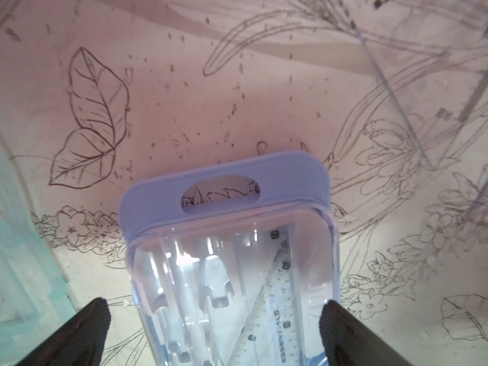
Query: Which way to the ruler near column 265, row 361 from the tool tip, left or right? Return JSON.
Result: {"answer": "right"}
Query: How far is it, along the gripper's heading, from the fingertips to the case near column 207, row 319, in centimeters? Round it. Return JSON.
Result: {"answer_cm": 1}
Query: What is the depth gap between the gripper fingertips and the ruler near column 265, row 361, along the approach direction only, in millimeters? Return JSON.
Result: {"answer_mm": 7}
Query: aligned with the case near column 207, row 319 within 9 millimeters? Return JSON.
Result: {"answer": false}
